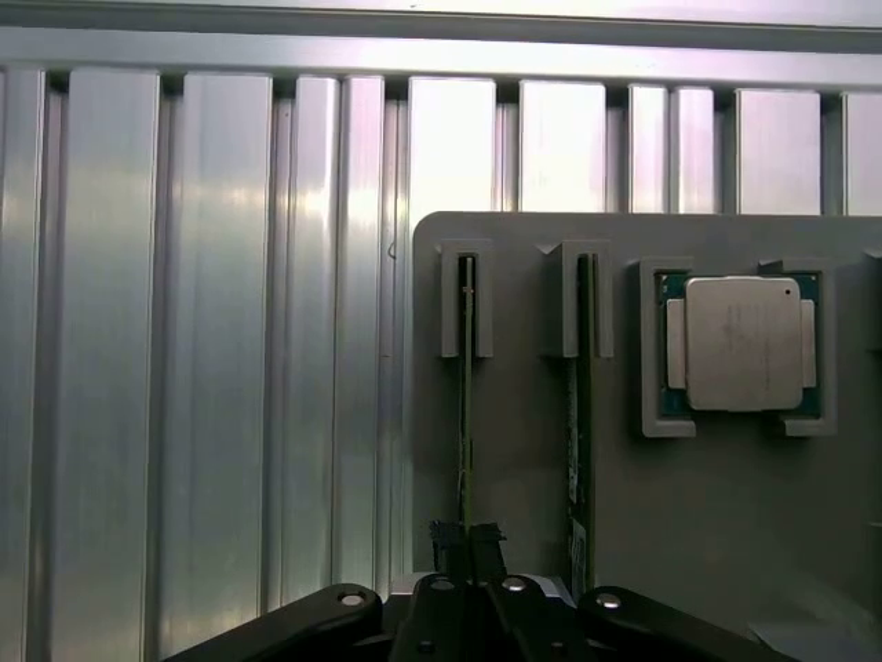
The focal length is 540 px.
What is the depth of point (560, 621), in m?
0.092
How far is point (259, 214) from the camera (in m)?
0.191
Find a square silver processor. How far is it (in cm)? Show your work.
Location: (742, 338)
Edge pixels: (669, 345), (814, 342)
Size in the image = sqrt((814 - 669)^2 + (345 - 342)^2) = 145 px
True size: about 4.8 cm
Distance = focal length * true size / size in the image = 540 * 4.8 / 145 = 17.9 cm
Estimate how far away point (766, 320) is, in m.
0.172
